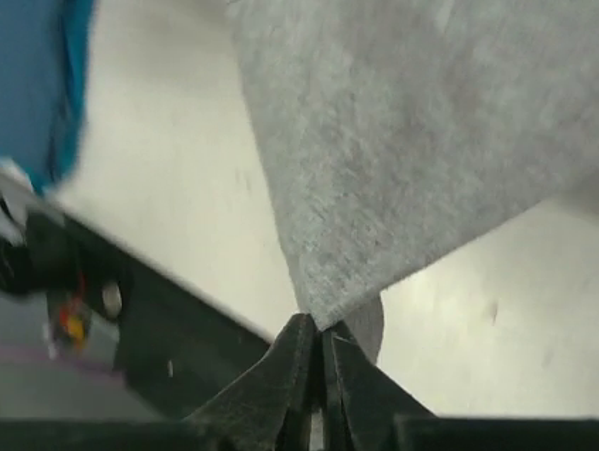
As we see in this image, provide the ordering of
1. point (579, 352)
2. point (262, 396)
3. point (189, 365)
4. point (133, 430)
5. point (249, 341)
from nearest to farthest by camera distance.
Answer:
point (133, 430) → point (262, 396) → point (579, 352) → point (249, 341) → point (189, 365)

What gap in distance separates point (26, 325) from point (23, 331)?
0.44 inches

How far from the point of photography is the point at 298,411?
89 millimetres

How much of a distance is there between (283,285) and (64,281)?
28.2cm

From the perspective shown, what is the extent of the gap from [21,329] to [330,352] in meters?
0.713

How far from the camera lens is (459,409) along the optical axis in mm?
376

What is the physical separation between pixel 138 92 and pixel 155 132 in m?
0.047

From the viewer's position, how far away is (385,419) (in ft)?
0.254

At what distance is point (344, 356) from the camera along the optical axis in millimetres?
108

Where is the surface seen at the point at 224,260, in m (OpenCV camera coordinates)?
(-0.067, 0.032, 0.505)

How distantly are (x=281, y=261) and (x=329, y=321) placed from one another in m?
0.329

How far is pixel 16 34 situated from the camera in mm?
625

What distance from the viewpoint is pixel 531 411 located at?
1.129 feet

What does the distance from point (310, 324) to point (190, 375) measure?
0.428m

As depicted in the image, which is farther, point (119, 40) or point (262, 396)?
point (119, 40)

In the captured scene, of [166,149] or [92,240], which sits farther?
[92,240]

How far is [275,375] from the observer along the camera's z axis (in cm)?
9.7

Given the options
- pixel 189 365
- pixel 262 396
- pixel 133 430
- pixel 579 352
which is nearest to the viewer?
pixel 133 430

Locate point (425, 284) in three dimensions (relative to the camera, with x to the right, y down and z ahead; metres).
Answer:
(0.089, 0.042, 0.389)

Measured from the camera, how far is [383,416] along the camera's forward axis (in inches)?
3.07

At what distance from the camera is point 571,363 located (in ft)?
1.087

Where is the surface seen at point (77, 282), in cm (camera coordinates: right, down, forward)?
(-24.5, 6.4, 62.5)

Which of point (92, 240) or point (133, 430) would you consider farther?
point (92, 240)
